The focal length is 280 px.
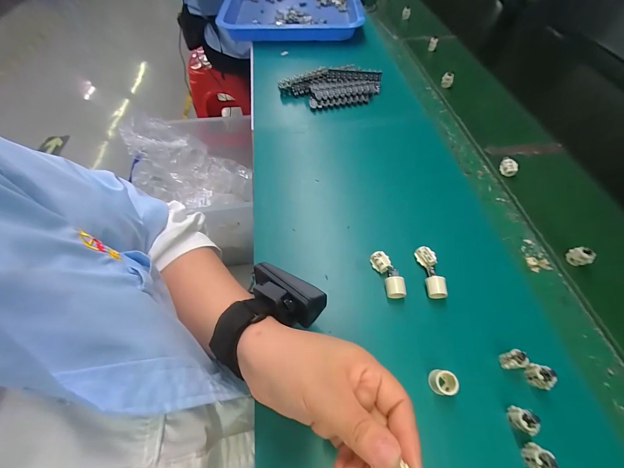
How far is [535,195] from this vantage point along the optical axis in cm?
46.6

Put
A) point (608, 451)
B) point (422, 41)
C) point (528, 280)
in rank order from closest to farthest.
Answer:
point (608, 451) → point (528, 280) → point (422, 41)

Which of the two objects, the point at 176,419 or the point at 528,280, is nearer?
the point at 176,419

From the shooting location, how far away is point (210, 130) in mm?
1082

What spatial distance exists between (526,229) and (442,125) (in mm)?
218

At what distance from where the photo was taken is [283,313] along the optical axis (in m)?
0.227

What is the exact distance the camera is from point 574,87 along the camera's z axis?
2.402 feet

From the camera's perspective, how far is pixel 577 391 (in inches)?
10.11

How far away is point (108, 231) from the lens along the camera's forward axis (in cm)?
22.1

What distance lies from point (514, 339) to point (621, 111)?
32.65 inches

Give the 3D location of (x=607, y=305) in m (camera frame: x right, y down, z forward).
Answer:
(0.524, 0.127, 0.490)

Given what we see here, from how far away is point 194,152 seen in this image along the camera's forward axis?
1078mm

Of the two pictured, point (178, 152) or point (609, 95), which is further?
point (178, 152)

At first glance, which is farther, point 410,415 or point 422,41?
point 422,41

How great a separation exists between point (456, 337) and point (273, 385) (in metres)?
0.221

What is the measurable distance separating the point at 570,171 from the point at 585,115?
1.709 ft

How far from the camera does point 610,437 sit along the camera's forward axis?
0.237 metres

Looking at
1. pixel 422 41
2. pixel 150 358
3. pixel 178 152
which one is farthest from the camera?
pixel 178 152

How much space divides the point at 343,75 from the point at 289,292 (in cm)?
45.2

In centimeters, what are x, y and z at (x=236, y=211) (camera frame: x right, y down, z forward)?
(-22.6, -6.8, 82.8)

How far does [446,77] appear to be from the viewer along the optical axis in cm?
52.5

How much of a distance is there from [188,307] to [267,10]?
2.858 feet

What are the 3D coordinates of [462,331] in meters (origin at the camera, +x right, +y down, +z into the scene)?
(0.166, 0.108, 0.304)
